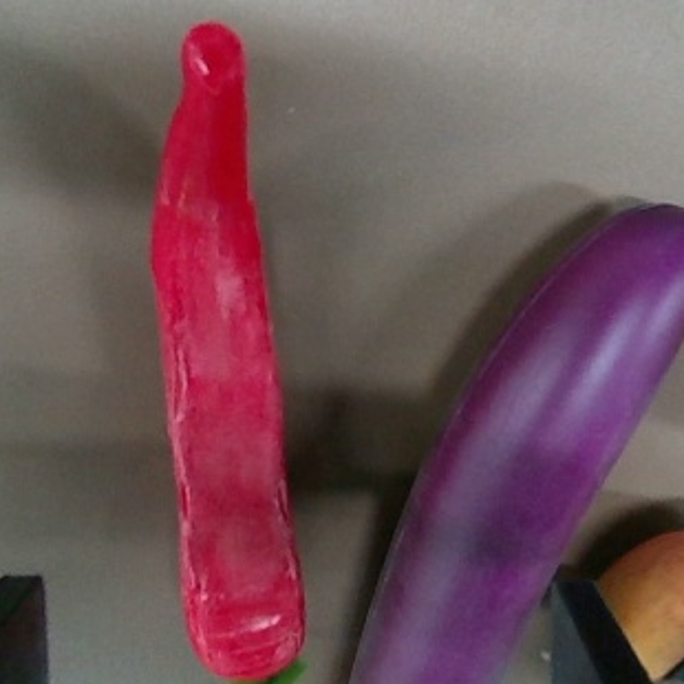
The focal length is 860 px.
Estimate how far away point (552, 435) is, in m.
0.184
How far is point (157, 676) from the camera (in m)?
0.235
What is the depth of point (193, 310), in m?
0.177
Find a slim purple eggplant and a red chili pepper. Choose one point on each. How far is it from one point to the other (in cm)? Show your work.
Slim purple eggplant: pixel (526, 508), depth ≈ 18.9 cm
Red chili pepper: pixel (228, 400), depth ≈ 18.7 cm
Offset in the image plane ≈ 7.0 cm
Depth offset = 18.9 − 18.7 = 0.2 cm
Total distance = √(offset in the image plane² + depth offset²) = √(7.0² + 0.2²) = 7.0 cm
